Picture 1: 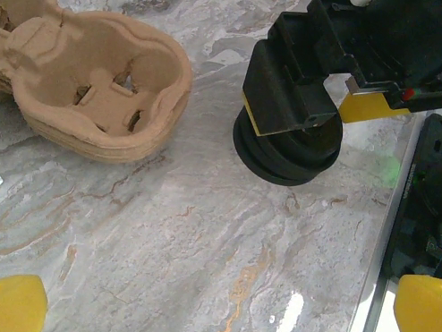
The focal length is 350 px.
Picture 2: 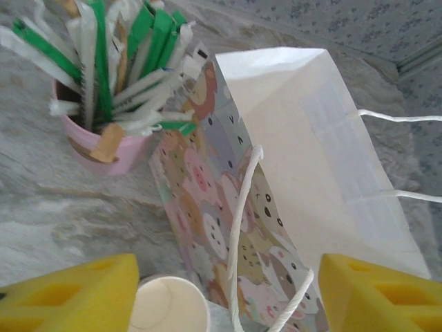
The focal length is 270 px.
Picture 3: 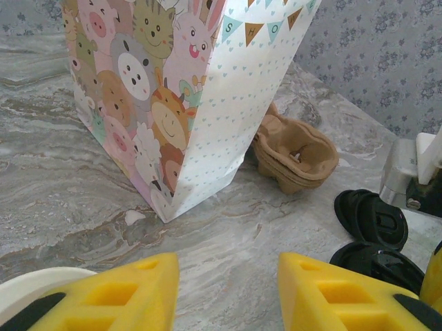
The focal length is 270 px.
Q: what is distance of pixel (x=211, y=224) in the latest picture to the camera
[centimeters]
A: Depth: 32.5 cm.
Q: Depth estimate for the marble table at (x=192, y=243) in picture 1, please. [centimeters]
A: The camera is 26.2 cm from the marble table at (x=192, y=243) in picture 1.
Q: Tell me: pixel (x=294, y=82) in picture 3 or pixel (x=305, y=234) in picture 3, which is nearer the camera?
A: pixel (x=305, y=234) in picture 3
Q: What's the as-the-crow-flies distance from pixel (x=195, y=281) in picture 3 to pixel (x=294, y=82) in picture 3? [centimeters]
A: Just about 51.9 cm.
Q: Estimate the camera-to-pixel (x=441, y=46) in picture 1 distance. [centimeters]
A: Pixel (x=441, y=46) in picture 1 sits about 17.0 cm away.
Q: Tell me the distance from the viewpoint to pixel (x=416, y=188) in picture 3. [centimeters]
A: I'd estimate 12.7 cm.
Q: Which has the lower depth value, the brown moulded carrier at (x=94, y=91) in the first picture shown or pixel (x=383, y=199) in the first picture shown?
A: The closer one is the brown moulded carrier at (x=94, y=91) in the first picture shown.
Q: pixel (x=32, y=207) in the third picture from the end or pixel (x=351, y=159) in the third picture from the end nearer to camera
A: Pixel (x=32, y=207) in the third picture from the end is the nearer one.
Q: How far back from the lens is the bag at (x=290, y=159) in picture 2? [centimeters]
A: The depth is 30.1 cm.
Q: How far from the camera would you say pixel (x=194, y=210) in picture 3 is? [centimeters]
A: Roughly 33.1 cm.
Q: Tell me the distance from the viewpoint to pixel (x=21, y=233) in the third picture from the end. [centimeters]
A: Around 23.6 cm.
